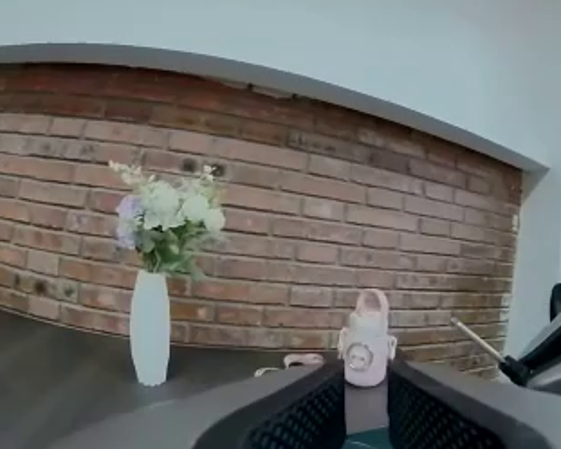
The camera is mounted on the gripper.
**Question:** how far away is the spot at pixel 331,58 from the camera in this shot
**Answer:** 589 mm

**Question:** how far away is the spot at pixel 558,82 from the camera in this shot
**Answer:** 598 mm

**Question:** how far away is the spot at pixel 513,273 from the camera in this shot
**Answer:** 768 mm

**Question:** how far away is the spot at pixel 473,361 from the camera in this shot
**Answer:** 745 mm

